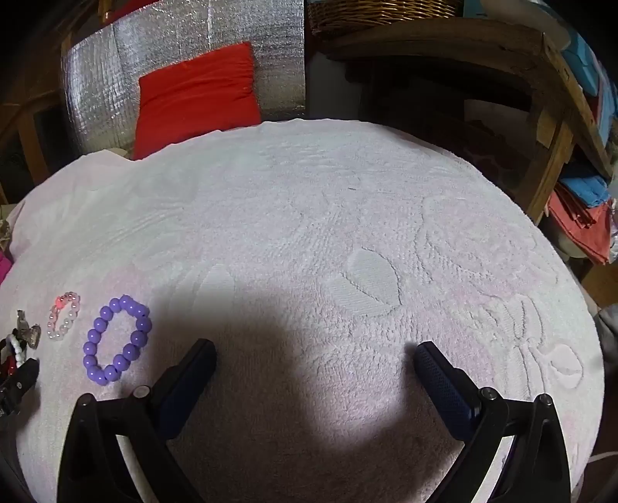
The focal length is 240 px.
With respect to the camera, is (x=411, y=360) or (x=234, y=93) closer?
(x=411, y=360)

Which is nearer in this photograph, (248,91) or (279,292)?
(279,292)

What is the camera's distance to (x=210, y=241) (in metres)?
0.159

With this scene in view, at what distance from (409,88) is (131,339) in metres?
0.959

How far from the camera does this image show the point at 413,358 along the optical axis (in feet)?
0.336

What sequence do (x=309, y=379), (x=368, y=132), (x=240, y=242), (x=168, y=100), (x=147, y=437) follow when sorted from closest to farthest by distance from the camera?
(x=147, y=437) → (x=309, y=379) → (x=240, y=242) → (x=368, y=132) → (x=168, y=100)

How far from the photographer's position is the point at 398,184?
0.219m

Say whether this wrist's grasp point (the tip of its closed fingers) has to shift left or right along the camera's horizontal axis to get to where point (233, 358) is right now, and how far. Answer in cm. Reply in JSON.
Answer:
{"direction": "left", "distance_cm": 4.0}

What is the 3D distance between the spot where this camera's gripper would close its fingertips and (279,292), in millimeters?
32

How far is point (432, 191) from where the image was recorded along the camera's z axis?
8.44 inches

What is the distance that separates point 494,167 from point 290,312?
2.122ft

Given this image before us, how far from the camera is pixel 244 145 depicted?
1.031 feet

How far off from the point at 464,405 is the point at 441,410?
0.053 feet

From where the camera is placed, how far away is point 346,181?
22.0 cm

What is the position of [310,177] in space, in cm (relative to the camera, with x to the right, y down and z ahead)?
(-0.2, -9.6, 22.6)

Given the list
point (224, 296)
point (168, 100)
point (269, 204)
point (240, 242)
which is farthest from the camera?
point (168, 100)

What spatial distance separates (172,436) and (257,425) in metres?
0.038

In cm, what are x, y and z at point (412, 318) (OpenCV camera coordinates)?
(5.5, 2.5, 12.1)

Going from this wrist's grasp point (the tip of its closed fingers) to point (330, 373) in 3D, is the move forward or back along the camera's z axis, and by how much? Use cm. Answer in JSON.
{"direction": "back", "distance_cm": 2.7}

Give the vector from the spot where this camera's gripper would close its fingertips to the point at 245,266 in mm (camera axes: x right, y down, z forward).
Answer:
(-43, -41, 16)

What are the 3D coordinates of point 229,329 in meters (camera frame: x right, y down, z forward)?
(-0.044, 0.030, 0.116)

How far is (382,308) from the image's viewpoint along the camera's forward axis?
0.126 meters

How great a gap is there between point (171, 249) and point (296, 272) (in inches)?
3.79

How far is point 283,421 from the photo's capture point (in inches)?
3.40

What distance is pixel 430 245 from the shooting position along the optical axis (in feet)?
0.523

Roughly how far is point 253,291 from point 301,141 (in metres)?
0.271
